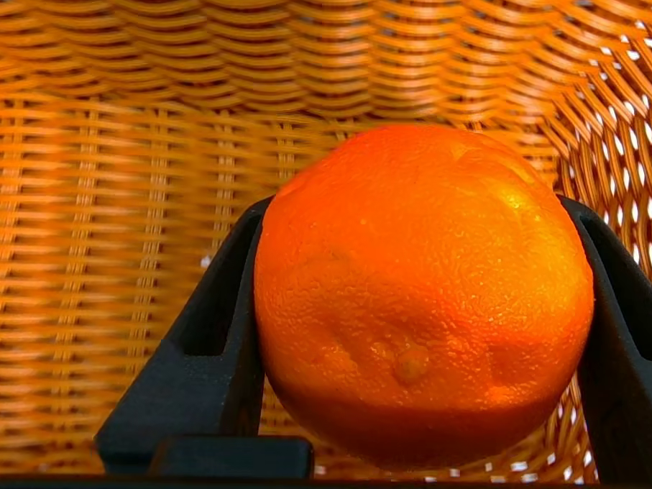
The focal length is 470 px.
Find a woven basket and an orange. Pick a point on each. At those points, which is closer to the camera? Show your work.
Woven basket: at (129, 94), depth ≈ 15.7 cm
Orange: at (423, 295), depth ≈ 7.8 cm
Depths: 7.8 < 15.7
Closer to the camera: orange
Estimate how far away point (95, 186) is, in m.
0.158
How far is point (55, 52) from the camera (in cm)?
13.9
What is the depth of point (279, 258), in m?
0.089
